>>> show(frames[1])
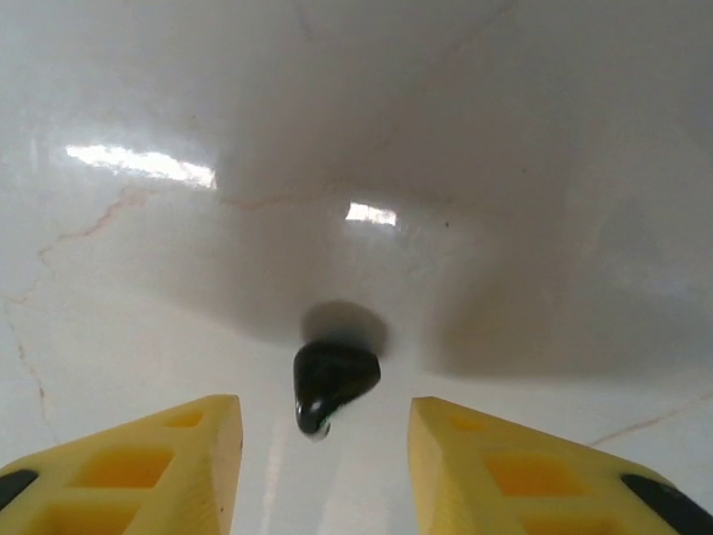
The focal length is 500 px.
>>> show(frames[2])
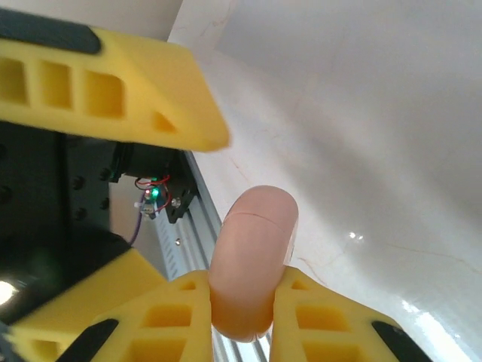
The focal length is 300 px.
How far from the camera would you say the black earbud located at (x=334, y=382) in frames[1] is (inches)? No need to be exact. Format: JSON {"result_in": 4}
